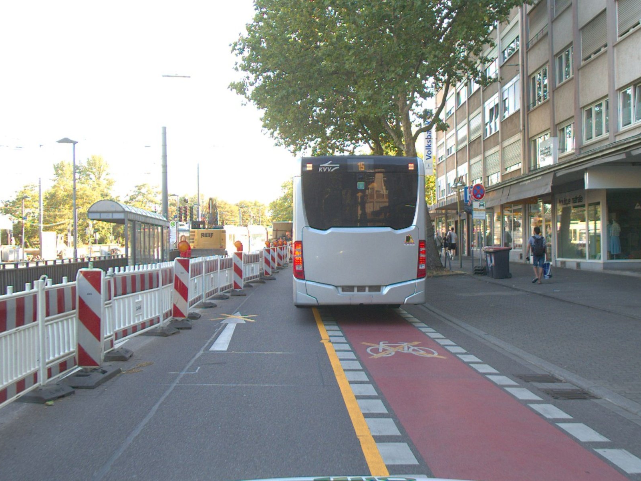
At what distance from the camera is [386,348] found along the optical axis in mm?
9384

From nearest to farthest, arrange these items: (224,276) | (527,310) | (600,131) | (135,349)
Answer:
(135,349), (527,310), (224,276), (600,131)

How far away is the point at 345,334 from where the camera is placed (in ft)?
35.3

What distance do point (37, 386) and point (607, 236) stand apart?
23868 millimetres

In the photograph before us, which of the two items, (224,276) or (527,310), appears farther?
(224,276)

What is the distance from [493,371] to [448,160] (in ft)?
140

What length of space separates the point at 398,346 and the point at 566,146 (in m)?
20.3

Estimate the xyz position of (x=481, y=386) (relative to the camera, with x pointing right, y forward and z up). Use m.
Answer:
(1.76, 7.04, -1.52)

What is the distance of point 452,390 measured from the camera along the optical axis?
22.5ft

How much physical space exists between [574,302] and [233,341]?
8.68 meters

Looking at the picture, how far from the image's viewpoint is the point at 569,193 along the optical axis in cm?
2576

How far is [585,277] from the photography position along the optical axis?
2040 centimetres

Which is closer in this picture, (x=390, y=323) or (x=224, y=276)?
(x=390, y=323)

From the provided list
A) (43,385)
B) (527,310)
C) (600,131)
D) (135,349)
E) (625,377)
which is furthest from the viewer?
(600,131)

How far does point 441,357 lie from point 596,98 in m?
17.2

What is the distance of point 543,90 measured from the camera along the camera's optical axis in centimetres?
2902

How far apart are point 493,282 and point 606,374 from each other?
14062mm

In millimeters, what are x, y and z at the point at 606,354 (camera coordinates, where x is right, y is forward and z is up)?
(3861, 8683, -1472)

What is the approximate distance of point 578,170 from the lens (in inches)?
870

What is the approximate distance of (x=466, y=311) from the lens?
557 inches

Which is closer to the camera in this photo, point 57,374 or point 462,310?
point 57,374

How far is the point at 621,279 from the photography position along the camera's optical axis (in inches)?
743

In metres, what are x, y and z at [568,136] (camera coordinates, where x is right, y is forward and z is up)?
(10.24, 26.54, 4.10)
